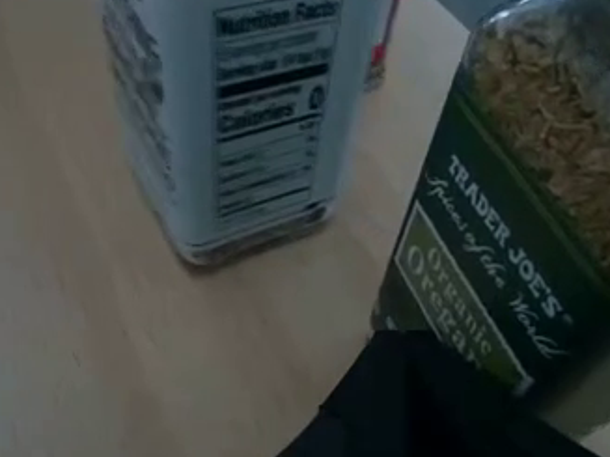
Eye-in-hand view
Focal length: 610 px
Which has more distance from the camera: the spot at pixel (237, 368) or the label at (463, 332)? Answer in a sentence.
Between the spot at pixel (237, 368) and the label at (463, 332), the one that lies farther from the camera is the spot at pixel (237, 368).
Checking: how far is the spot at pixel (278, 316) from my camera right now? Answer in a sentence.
Measured from the camera, the spot at pixel (278, 316) is 5.4 inches away.
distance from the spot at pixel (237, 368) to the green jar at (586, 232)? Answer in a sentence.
The distance from the spot at pixel (237, 368) to the green jar at (586, 232) is 3.2 inches.
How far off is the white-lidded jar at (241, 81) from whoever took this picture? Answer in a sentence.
The depth at the white-lidded jar at (241, 81) is 4.1 inches.
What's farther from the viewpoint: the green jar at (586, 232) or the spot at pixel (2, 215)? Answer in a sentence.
Seen from the camera, of the green jar at (586, 232) and the spot at pixel (2, 215) the further one is the spot at pixel (2, 215).
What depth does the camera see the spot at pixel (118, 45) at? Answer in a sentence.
Seen from the camera, the spot at pixel (118, 45) lies at a depth of 4.7 inches.
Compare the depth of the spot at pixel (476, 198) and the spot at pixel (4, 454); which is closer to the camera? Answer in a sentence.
Of the spot at pixel (476, 198) and the spot at pixel (4, 454), nearest the camera position is the spot at pixel (476, 198).
